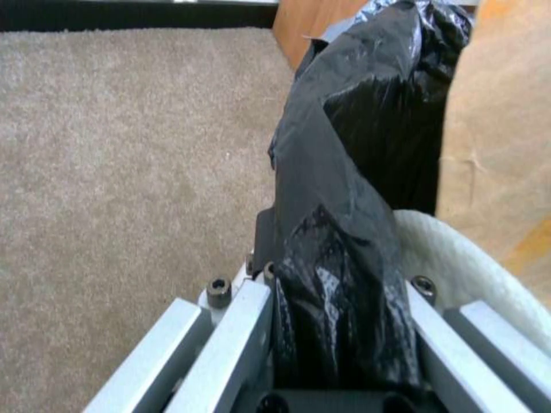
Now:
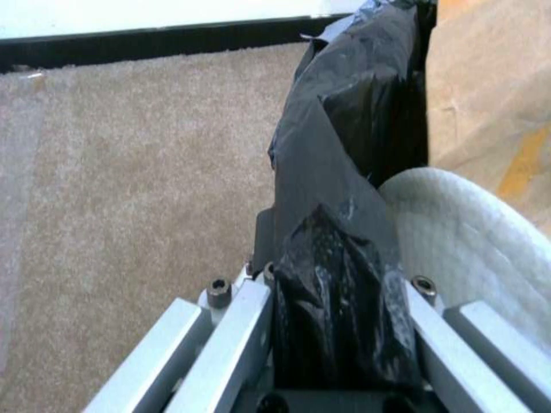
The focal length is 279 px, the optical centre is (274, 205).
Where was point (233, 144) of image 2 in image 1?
[73, 151]
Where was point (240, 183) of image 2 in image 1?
[82, 199]
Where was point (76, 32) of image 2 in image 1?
out of view
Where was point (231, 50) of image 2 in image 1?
[72, 31]
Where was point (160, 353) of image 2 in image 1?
on the gripper
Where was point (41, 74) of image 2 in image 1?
out of view
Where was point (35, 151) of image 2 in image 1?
out of view
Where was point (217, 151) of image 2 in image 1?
[50, 161]
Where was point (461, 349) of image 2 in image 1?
on the gripper
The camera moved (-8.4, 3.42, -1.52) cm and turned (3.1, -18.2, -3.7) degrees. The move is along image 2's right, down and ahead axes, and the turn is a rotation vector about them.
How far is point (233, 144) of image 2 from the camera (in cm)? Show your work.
Match in image 1: (73, 151)
Lens distortion: small, but non-square pixels can throw off triangulation
Depth by eye ≈ 54.0 cm
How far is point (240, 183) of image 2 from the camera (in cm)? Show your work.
Match in image 1: (82, 199)
Lens distortion: small
Without the rotation = (82, 199) rotated by (-3.1, 18.2, 3.7) degrees = (192, 206)
Shift in x = 192 − 240 = -48 px
Pixels from centre = 192 − 274 = -82 px
Depth = (focal length × move right − pixels from centre × move ahead) ÷ shift = (279 × (-8.4) − (-82) × (-1.52)) ÷ (-48) = (-2343.6 − 124.64) ÷ (-48) = -2468.24 ÷ (-48) = 51.4 cm
